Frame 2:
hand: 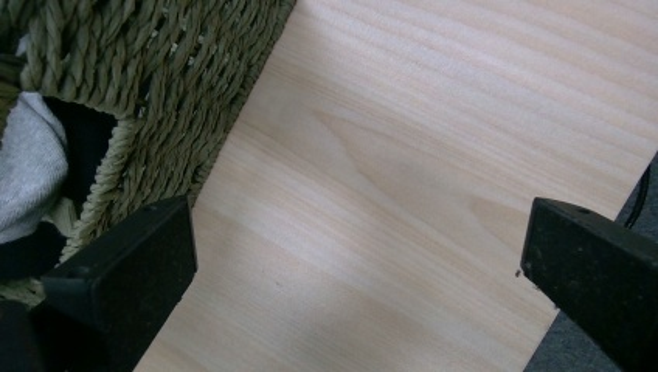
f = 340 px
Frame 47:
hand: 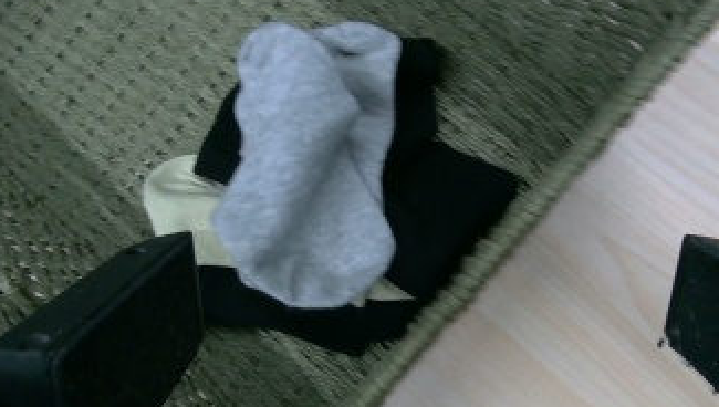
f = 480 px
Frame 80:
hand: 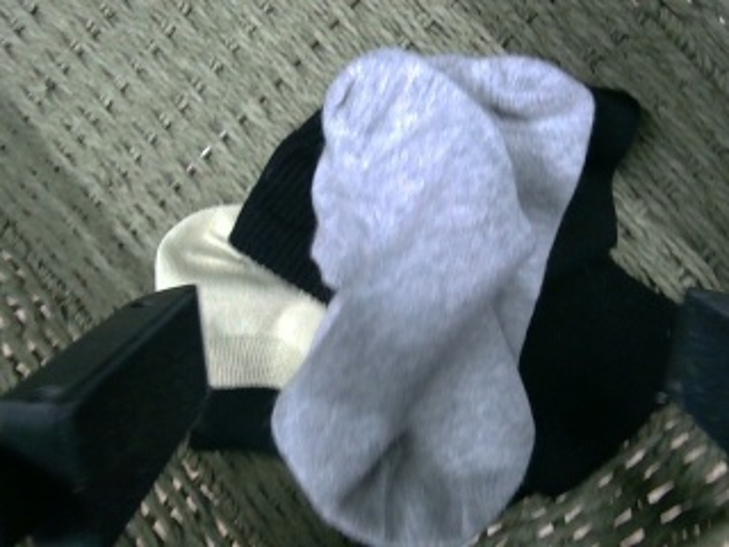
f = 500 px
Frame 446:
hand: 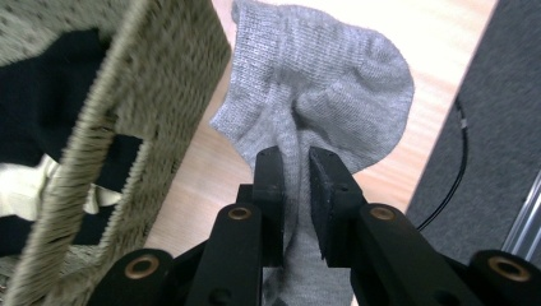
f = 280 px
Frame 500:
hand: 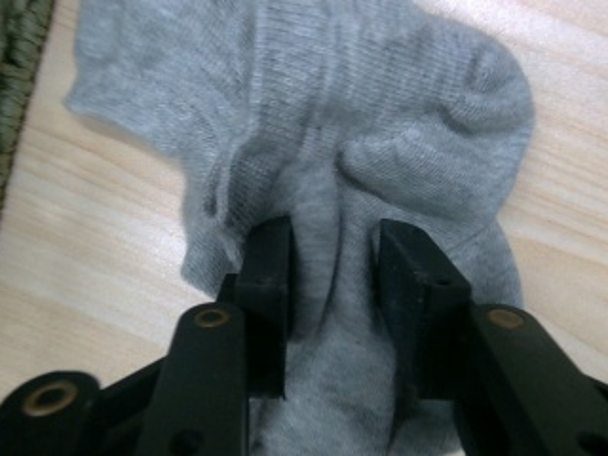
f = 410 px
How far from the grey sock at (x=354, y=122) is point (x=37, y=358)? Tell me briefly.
Around 12.2 cm, point to point.
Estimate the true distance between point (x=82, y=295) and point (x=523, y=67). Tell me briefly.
Roughly 13.8 cm.
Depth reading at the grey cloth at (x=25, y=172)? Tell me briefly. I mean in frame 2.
About 14.6 cm from the camera.
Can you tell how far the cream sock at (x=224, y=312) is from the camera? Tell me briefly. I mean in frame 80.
Looks like 17.6 cm.
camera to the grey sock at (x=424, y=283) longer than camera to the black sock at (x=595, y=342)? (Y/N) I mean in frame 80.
N.
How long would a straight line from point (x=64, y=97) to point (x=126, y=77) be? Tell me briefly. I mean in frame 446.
~11.4 cm
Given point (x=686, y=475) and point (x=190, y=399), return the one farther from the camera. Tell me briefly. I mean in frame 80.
Point (x=686, y=475) is deeper.
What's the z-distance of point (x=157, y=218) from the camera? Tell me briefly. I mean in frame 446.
Close to 23.1 cm.
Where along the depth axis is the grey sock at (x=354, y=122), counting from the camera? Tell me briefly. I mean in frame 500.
It's roughly 8.9 cm from the lens.
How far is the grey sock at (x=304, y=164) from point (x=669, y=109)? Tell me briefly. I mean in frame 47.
Around 18.8 cm.
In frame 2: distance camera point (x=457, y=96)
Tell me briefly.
It's about 16.0 cm away.
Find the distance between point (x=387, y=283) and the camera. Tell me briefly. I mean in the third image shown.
Estimated at 11.5 cm.
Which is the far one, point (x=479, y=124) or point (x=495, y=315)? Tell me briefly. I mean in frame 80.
point (x=495, y=315)
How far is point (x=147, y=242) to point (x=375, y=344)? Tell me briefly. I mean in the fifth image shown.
Looks like 7.0 cm.
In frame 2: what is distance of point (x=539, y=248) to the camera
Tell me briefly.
Close to 8.5 cm.
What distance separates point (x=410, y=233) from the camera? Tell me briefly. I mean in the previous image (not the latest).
Point (x=410, y=233) sits about 6.4 cm away.
